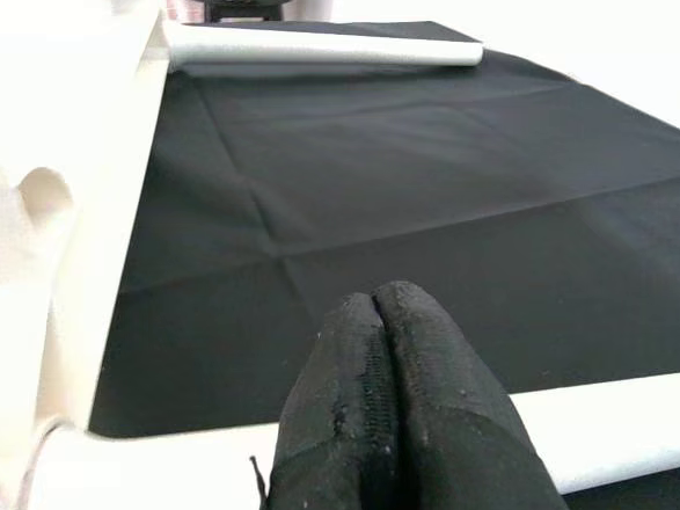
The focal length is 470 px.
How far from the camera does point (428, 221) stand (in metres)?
0.405

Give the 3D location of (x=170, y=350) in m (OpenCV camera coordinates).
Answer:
(-0.096, 0.054, 0.267)

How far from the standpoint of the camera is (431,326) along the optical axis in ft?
0.251

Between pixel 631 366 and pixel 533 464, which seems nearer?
pixel 533 464

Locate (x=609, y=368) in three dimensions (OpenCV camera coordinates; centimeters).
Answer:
(16.1, 6.7, 27.7)

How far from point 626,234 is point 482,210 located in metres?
0.124

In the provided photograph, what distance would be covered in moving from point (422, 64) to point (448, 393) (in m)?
0.764

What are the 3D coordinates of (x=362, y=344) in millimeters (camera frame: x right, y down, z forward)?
(3, 14, 72)

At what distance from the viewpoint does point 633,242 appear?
393 millimetres

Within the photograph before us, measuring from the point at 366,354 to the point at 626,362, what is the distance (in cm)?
27.5

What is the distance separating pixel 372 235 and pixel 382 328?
30.3 cm

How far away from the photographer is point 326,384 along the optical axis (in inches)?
2.60

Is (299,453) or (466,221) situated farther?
(466,221)

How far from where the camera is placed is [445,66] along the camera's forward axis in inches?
30.69

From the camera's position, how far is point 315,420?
0.062 metres

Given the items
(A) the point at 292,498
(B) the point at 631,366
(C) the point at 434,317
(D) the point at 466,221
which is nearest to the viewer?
(A) the point at 292,498

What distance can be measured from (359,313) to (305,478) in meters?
0.030

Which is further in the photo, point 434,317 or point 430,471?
point 434,317

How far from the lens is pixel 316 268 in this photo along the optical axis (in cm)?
34.1

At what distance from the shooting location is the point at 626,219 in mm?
425

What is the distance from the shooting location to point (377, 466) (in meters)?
0.059

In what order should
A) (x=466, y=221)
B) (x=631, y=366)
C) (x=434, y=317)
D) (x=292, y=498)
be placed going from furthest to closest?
(x=466, y=221) > (x=631, y=366) > (x=434, y=317) > (x=292, y=498)
